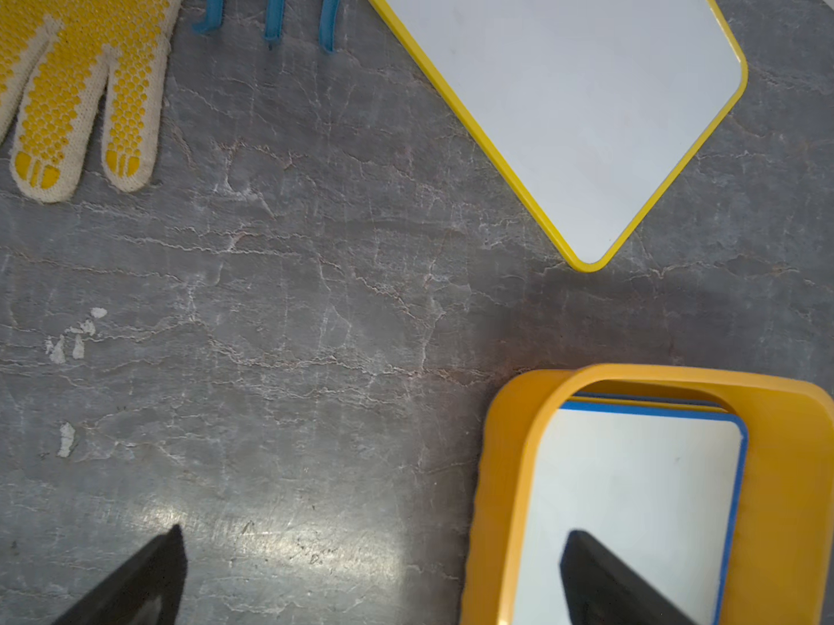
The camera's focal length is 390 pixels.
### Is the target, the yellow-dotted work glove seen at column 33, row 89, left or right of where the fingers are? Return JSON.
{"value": "left"}

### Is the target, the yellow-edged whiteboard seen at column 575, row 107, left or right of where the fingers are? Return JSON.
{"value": "right"}

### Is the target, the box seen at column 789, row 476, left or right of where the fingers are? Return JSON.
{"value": "right"}

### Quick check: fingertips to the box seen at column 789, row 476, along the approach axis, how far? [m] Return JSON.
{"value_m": 0.124}

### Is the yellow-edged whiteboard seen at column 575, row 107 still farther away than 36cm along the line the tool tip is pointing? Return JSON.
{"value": false}

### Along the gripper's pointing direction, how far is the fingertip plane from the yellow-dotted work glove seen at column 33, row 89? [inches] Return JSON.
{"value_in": 6.3}

